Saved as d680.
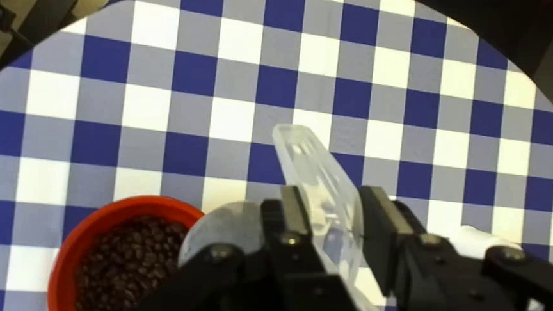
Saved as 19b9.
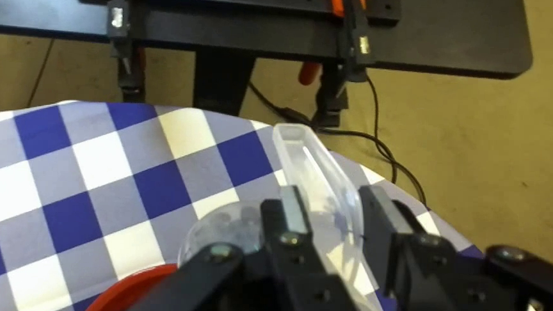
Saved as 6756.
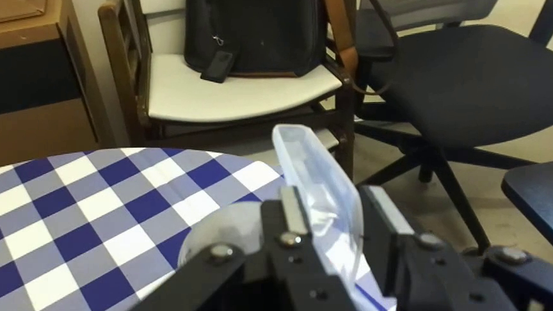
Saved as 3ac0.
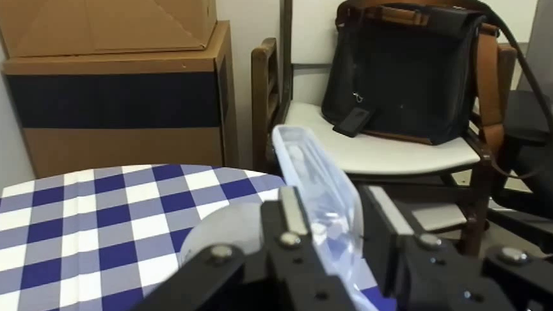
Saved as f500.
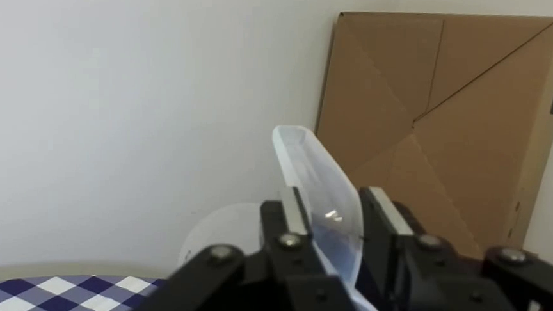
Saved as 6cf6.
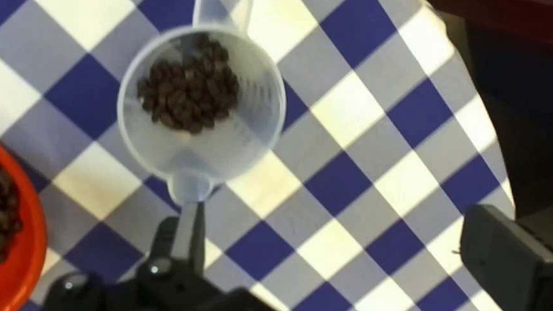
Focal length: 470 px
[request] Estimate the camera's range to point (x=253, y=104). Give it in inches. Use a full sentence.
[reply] Point (x=253, y=104) has a depth from the camera of 12.6 inches.
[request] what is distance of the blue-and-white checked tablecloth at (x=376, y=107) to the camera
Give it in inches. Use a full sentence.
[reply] The z-distance from the camera to the blue-and-white checked tablecloth at (x=376, y=107) is 13.8 inches.
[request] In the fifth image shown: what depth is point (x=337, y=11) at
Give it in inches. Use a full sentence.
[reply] Measured from the camera, point (x=337, y=11) is 49.0 inches away.
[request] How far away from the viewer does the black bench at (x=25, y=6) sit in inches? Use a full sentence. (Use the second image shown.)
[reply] The camera's distance to the black bench at (x=25, y=6) comes out to 17.1 inches.
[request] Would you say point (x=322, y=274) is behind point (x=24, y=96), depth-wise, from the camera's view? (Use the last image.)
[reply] yes
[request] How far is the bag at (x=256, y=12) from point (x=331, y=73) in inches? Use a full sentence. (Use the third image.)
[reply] A straight line from the bag at (x=256, y=12) to point (x=331, y=73) would be 9.6 inches long.
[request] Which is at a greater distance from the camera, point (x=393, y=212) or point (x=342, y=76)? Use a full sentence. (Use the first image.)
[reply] As for point (x=393, y=212) and point (x=342, y=76), the farther away is point (x=342, y=76).
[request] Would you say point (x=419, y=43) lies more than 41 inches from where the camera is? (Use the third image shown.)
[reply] yes
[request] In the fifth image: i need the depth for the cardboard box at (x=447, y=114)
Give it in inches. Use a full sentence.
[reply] The estimated depth of the cardboard box at (x=447, y=114) from the camera is 44.7 inches.
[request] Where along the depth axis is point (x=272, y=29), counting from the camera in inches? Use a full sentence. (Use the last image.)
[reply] Relative to the camera, point (x=272, y=29) sits at a depth of 12.2 inches.
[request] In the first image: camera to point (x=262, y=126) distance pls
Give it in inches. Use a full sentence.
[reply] The distance between the lens and point (x=262, y=126) is 19.2 inches.
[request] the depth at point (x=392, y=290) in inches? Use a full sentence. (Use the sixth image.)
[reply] The range from the camera to point (x=392, y=290) is 16.7 inches.
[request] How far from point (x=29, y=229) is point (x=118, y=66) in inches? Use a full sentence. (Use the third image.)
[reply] Point (x=118, y=66) and point (x=29, y=229) sit about 21.2 inches from each other.
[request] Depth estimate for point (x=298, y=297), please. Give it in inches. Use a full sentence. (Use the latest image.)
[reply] The camera sees point (x=298, y=297) at a depth of 15.6 inches.
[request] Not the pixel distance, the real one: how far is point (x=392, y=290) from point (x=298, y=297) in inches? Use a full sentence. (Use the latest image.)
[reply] The vector from point (x=392, y=290) to point (x=298, y=297) has a length of 3.5 inches.
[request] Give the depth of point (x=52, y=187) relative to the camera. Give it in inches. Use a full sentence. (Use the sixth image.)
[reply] The estimated depth of point (x=52, y=187) from the camera is 12.0 inches.
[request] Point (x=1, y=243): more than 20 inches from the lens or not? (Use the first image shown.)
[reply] no
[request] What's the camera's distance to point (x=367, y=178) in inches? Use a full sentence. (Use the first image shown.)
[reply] Point (x=367, y=178) lies at roughly 20.7 inches from the camera.
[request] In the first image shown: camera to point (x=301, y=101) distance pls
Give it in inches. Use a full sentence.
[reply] Point (x=301, y=101) lies at roughly 19.7 inches from the camera.
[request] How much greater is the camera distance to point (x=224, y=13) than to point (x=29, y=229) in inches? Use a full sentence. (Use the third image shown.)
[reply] Along the optical axis, point (x=224, y=13) is offset behind point (x=29, y=229) by 25.1 inches.
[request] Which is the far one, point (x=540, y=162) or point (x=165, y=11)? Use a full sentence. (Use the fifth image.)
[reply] Given point (x=540, y=162) and point (x=165, y=11), the farther one from the lens is point (x=540, y=162).
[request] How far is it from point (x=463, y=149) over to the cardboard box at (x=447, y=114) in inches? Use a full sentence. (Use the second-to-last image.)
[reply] The 3D distance between point (x=463, y=149) and the cardboard box at (x=447, y=114) comes to 3.5 inches.
